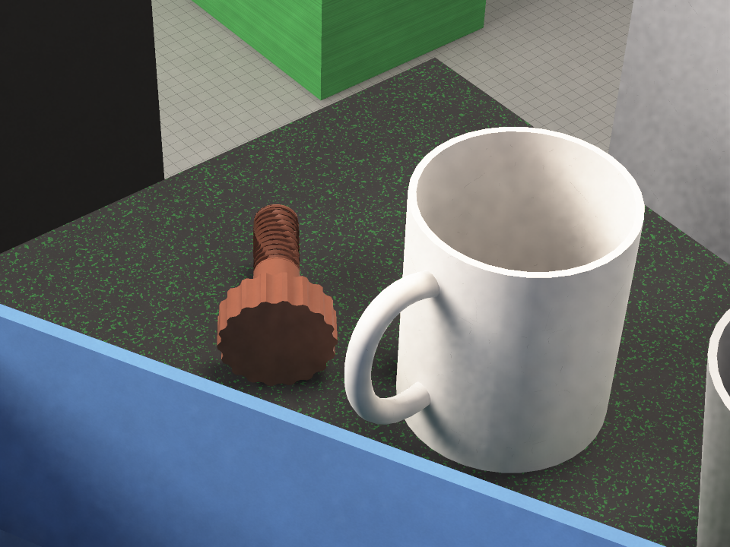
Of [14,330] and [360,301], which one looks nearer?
[14,330]

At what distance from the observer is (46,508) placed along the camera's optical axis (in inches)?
22.09

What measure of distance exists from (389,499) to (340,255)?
0.247 meters

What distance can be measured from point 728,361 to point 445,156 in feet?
0.434

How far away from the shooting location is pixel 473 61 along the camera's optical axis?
2180mm

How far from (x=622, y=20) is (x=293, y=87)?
1.640 feet

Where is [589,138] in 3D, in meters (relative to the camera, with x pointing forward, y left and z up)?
(2.059, -0.292, 0.176)

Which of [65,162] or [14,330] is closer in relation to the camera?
[14,330]

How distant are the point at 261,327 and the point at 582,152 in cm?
14.2

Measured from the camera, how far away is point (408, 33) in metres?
2.138

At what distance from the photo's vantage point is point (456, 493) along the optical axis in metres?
0.458

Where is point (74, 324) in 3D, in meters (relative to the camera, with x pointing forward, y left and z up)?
(0.670, 0.123, -0.021)

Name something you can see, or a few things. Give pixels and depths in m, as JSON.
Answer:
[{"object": "mug", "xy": [498, 329], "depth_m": 0.565}]

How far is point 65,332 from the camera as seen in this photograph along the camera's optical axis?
0.496 metres

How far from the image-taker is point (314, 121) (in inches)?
30.68

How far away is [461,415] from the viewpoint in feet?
1.971

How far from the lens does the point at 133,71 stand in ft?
3.630

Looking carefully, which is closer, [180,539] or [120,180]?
[180,539]
